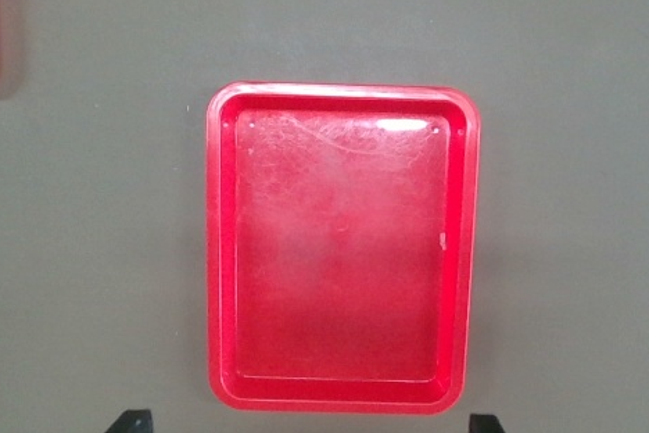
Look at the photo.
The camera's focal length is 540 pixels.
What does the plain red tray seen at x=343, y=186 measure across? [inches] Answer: 10.5 in
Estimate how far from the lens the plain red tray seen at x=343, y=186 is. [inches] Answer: 21.9 in
